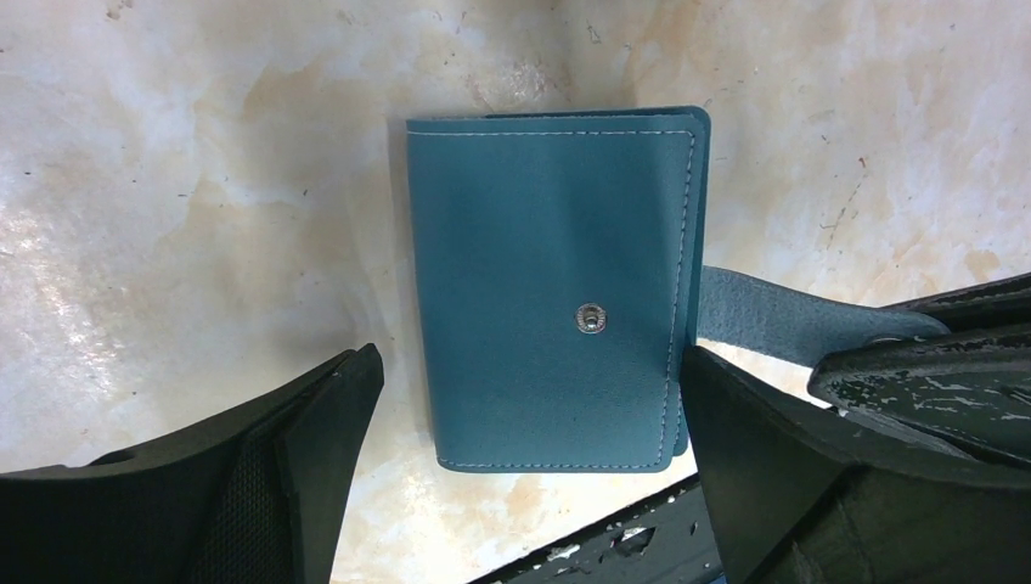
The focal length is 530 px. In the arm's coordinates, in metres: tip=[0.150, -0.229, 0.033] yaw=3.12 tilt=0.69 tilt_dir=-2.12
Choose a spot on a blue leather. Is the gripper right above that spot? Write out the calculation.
Blue leather: at (559, 195)
Going straight down, the gripper lands at: (524, 360)
Error right in the image ≈ 0.005 m
Error up in the image ≈ 0.047 m
Image right, in the arm's axes = (cos(yaw), sin(yaw)) = (cos(3.12), sin(3.12)) = (-1.000, 0.022)
Image up, in the arm's axes = (-sin(yaw), cos(yaw)) = (-0.022, -1.000)
Move = error right × image right + error up × image up = 0.005 × (-1.000, 0.022) + 0.047 × (-0.022, -1.000) = (-0.006, -0.047) m
Target = tip + move = (0.150, -0.229) + (-0.006, -0.047) = (0.144, -0.276) m
Length of the move = √((-0.006)² + (-0.047)²) = 0.047 m
Lined up (within 0.02 m)? 0.047 ≥ 0.02, so no
